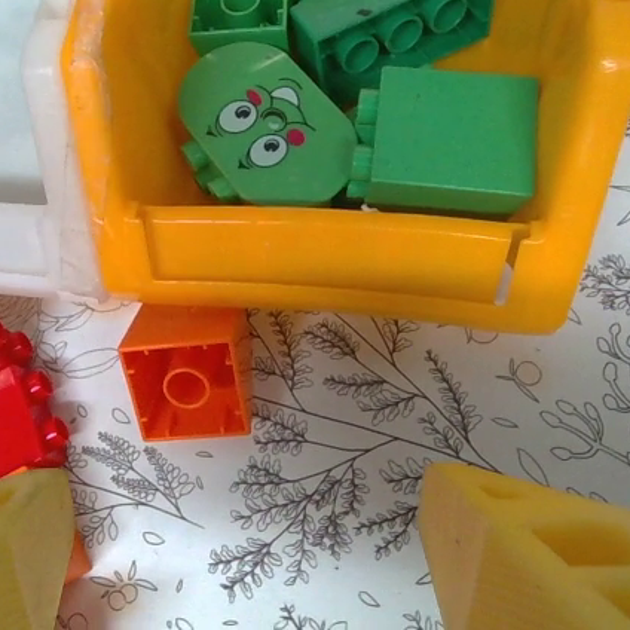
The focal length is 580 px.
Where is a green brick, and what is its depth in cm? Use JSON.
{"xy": [447, 146], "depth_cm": 14.0}
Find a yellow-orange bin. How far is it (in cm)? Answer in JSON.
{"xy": [569, 28], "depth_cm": 12.5}
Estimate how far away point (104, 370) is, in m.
0.187
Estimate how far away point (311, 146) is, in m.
0.162
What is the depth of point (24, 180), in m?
0.218
